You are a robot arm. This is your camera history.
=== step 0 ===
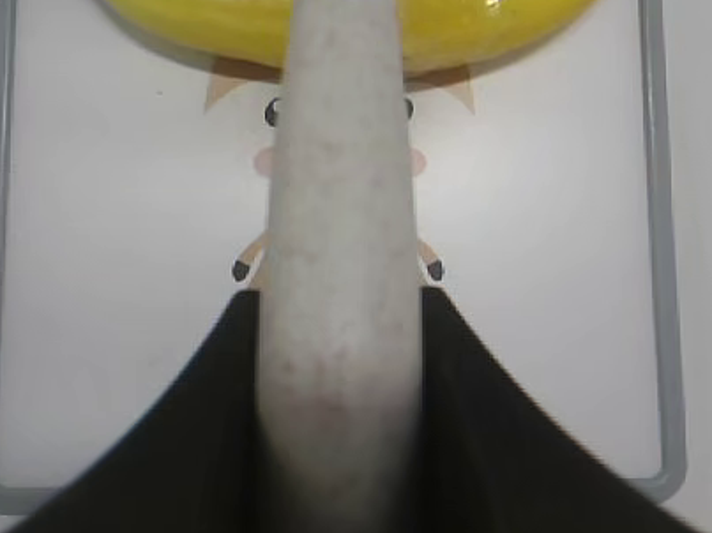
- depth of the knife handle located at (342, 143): 10.6cm.
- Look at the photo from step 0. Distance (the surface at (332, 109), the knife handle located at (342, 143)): 0.6cm.
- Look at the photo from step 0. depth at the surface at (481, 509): 7.3cm.
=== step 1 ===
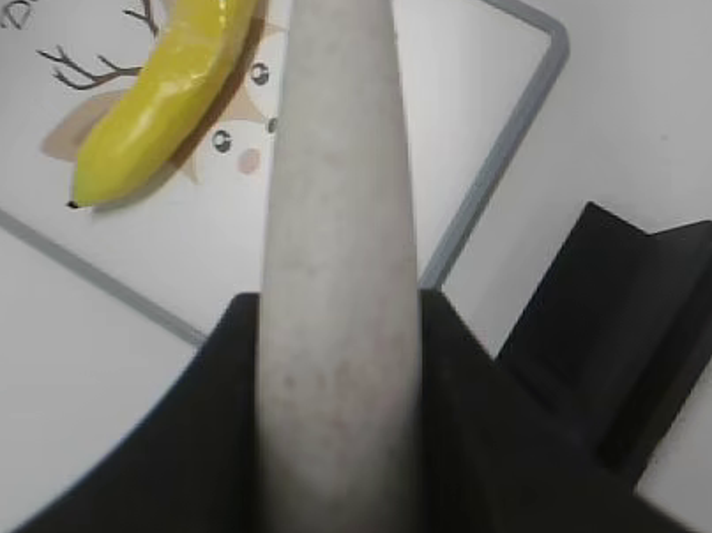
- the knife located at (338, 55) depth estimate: 11.5cm.
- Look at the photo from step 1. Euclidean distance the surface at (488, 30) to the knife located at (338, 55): 30.2cm.
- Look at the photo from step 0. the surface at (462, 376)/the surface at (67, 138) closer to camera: The surface at (462, 376).
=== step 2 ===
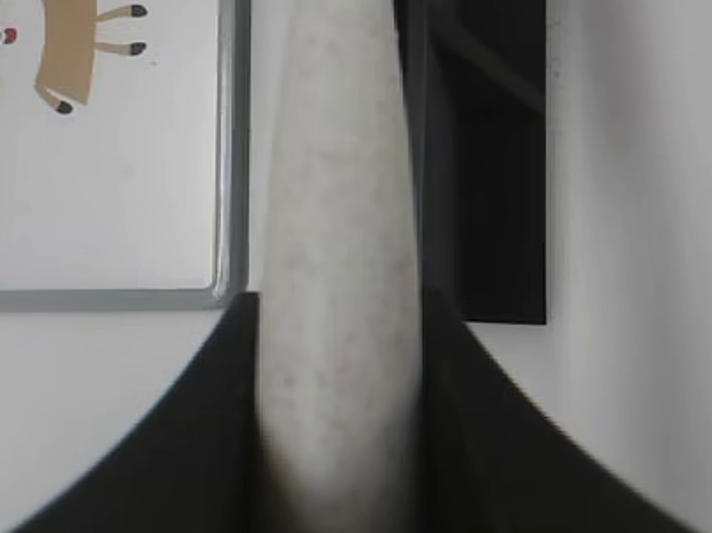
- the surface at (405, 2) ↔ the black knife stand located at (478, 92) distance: 7.4cm.
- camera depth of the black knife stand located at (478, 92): 27.2cm.
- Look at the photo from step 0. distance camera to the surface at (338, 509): 9.0cm.
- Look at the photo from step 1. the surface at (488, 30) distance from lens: 39.8cm.
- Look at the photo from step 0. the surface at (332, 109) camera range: 11.0cm.
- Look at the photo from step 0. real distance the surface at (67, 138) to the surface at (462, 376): 21.8cm.
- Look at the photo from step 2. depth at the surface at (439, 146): 23.2cm.
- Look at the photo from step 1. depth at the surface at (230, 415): 8.8cm.
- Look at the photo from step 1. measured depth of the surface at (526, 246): 40.4cm.
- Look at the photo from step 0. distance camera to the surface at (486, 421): 8.6cm.
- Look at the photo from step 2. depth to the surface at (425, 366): 9.8cm.
